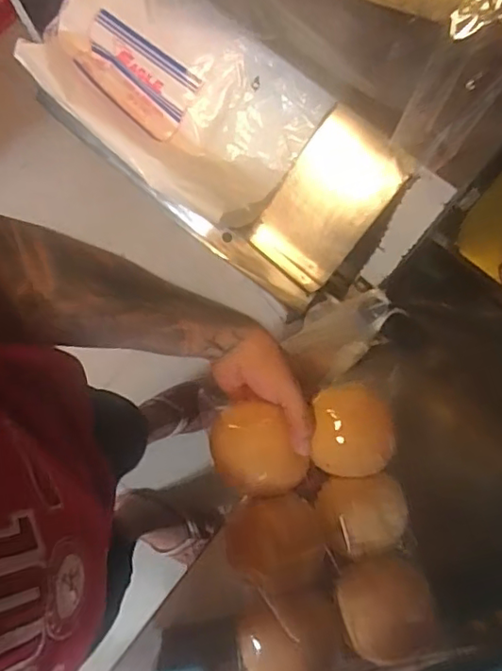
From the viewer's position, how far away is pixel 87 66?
686mm

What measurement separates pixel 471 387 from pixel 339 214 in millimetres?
318

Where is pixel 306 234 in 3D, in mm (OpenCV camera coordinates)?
(63, -117, 666)

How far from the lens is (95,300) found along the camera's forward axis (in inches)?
16.50

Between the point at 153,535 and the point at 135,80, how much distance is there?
0.969m

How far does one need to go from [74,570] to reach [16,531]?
55 mm

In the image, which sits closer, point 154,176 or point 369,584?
point 369,584

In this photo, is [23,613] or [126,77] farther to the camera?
[126,77]

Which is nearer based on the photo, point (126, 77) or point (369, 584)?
point (369, 584)

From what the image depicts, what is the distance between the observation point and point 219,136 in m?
0.659

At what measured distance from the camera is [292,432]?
524 millimetres

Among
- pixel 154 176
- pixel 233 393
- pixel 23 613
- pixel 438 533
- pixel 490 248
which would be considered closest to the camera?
pixel 23 613

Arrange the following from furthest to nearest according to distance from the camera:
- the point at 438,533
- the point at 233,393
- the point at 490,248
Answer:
the point at 438,533 → the point at 233,393 → the point at 490,248

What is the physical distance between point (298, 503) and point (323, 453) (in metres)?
0.065

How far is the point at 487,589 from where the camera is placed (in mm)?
612

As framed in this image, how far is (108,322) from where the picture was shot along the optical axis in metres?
0.444

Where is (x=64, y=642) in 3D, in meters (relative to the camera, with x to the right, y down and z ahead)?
(-0.120, 0.196, 0.376)

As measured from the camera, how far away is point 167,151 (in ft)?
2.201

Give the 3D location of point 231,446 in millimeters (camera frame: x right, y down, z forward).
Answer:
(-19, 102, 539)

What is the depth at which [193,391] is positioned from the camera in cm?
137.2

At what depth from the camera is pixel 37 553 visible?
0.359 m

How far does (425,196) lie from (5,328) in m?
0.296

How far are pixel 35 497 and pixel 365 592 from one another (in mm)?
327
